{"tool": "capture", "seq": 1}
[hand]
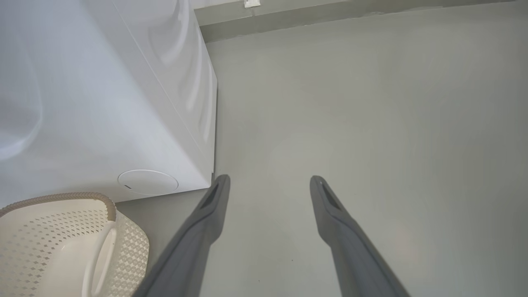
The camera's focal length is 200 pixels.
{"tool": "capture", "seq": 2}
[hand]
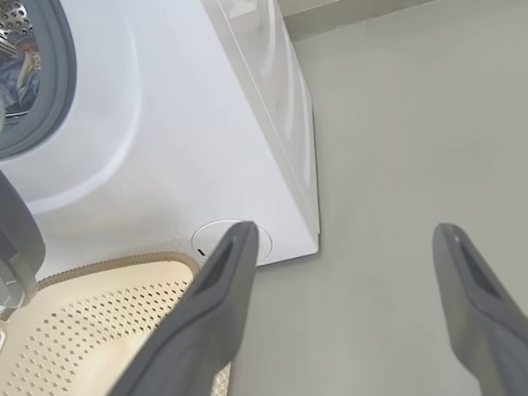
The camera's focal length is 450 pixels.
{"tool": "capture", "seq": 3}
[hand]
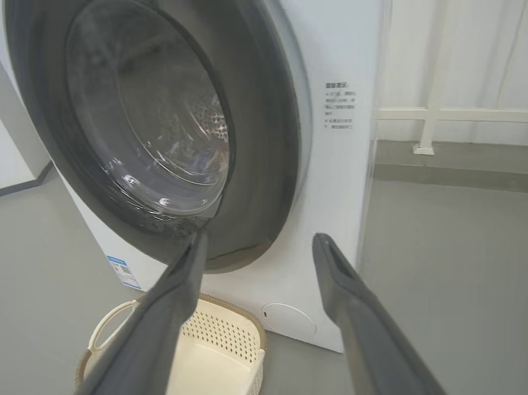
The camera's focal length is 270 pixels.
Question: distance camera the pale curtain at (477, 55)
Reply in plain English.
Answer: The depth is 99 centimetres.

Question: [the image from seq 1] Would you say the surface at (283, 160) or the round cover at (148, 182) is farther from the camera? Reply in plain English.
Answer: The surface at (283, 160), by depth.

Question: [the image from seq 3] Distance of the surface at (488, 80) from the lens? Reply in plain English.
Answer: Approximately 101 centimetres.

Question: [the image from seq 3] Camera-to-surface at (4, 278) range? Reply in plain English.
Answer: Approximately 82 centimetres.

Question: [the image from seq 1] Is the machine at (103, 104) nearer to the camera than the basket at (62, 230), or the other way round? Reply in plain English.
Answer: Closer: the machine

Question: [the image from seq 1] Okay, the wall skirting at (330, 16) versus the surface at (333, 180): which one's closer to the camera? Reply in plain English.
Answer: The surface at (333, 180) is the nearer one.

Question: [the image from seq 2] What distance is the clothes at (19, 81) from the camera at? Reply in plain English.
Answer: I'd say 65 centimetres.

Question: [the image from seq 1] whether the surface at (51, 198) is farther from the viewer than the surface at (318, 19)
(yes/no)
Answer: No

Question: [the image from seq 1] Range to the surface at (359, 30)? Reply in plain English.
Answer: It's roughly 84 centimetres from the lens.

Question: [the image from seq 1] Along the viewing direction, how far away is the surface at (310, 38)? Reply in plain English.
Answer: I'd say 85 centimetres.

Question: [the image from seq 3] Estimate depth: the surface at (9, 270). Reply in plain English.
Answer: Looks like 86 centimetres.

